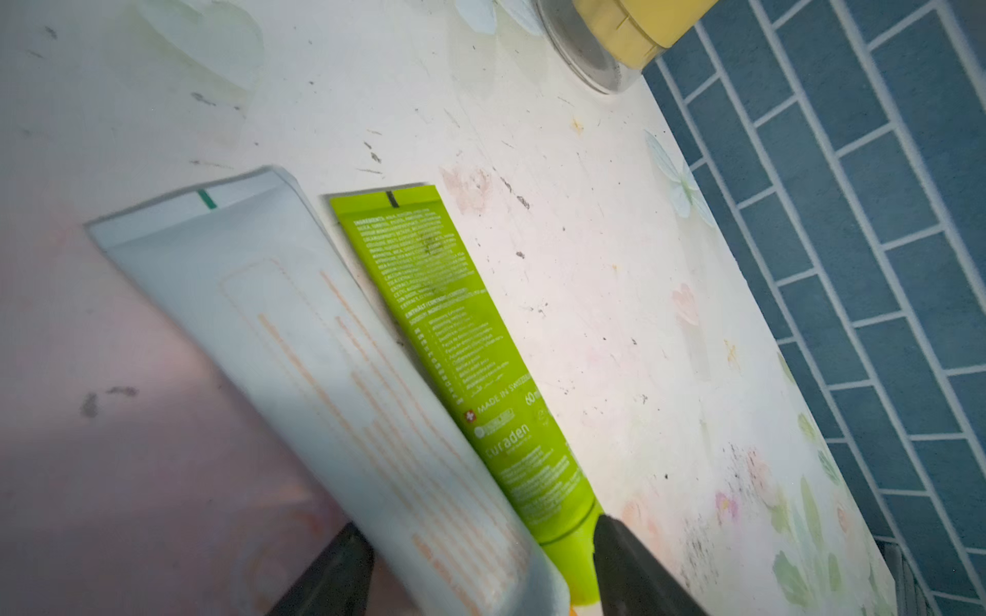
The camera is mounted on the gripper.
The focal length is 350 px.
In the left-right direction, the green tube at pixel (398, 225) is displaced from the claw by 1.3 inches to the left.
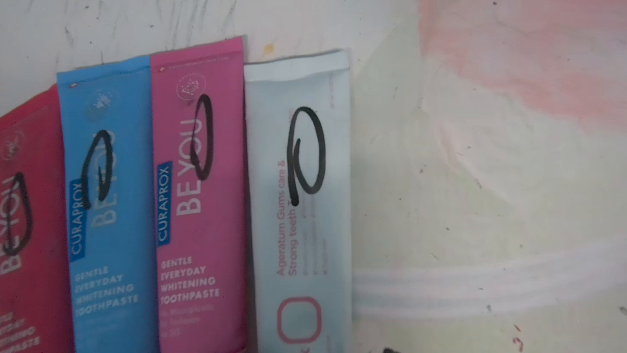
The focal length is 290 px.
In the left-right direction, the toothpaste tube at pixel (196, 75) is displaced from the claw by 2.2 inches to the left.
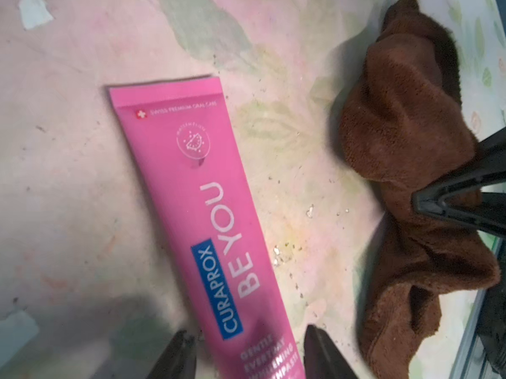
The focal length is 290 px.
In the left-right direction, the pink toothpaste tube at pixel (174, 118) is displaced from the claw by 1.1 inches to the left.
